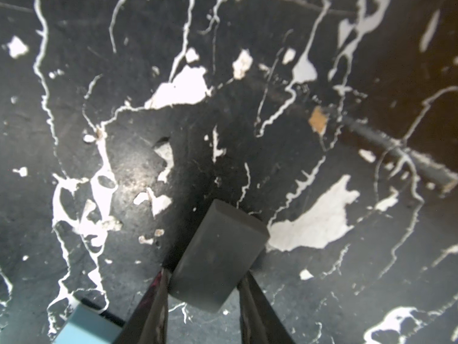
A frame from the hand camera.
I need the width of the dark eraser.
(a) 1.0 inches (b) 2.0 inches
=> a
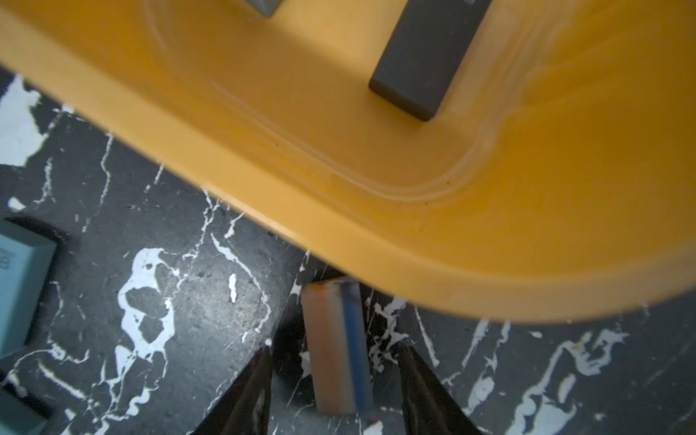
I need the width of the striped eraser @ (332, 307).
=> 0.8 inches.
